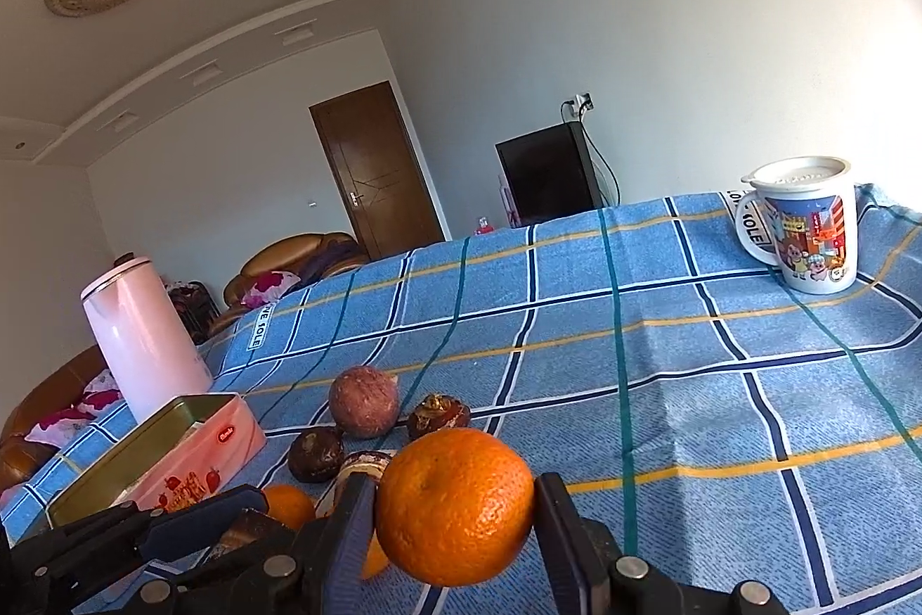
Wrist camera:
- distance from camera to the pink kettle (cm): 45.5
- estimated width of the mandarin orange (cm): 4.1
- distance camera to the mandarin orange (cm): 10.1
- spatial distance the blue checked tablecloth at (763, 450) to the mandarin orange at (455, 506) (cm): 15.3
